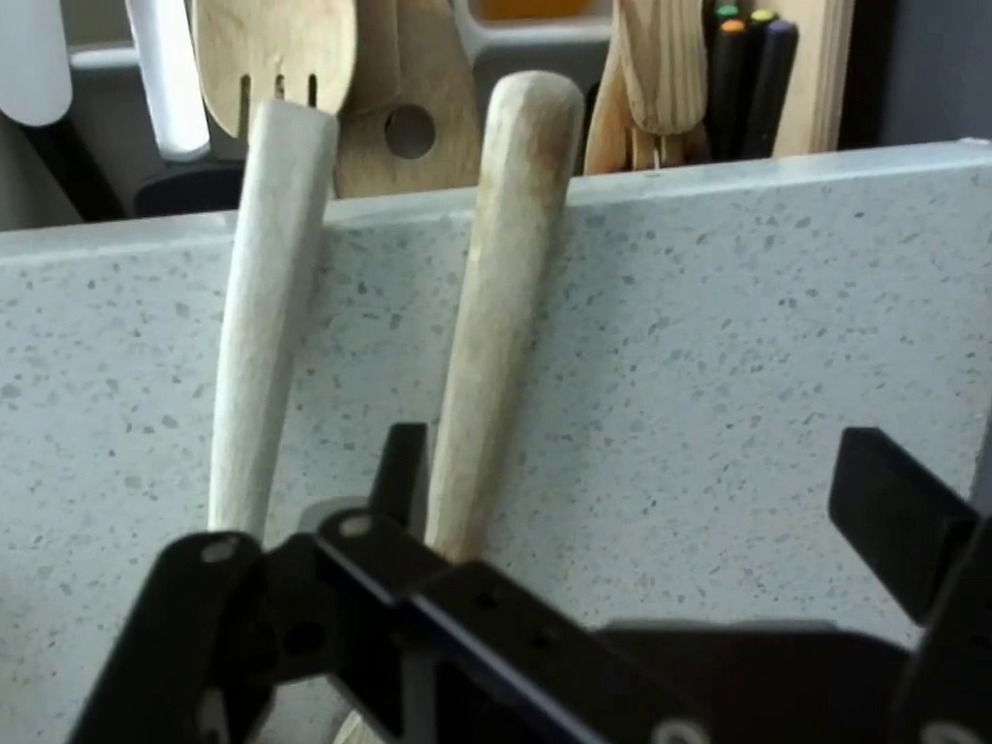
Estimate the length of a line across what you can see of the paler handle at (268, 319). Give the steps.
Actual size ≈ 2.0 cm
Edge pixels: (223, 312), (304, 325)
Size in pixels = √((304 − 223)² + (325 − 312)²) = 82 px
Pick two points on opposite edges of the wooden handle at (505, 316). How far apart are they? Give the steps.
Actual size ≈ 2.1 cm
Edge pixels: (458, 309), (535, 322)
Size in pixels = √((535 − 458)² + (322 − 309)²) = 78 px
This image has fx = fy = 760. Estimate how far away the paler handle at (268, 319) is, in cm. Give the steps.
Depth = focal length × actual size / size in pixels = 760 × 2.0 / 82 = 18.5 cm
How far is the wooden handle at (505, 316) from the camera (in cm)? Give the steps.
Depth = focal length × actual size / size in pixels = 760 × 2.1 / 78 = 20.5 cm
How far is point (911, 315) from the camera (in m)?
0.243
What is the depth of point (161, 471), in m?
0.215
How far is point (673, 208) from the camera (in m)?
0.213
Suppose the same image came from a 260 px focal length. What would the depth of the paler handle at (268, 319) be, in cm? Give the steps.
Depth = focal length × actual size / size in pixels = 260 × 2.0 / 82 = 6.3 cm
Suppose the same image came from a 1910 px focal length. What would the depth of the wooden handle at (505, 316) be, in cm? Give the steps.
Depth = focal length × actual size / size in pixels = 1910 × 2.1 / 78 = 51.4 cm
